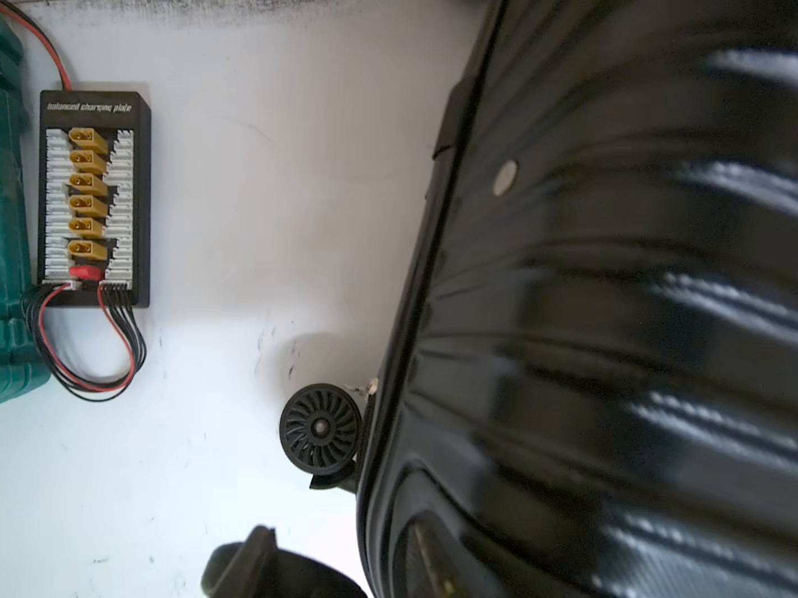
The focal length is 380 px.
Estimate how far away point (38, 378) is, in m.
0.244
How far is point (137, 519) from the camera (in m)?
0.263
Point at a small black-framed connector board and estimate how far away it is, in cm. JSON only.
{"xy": [94, 124], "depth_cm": 25.2}
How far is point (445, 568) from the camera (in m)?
0.076
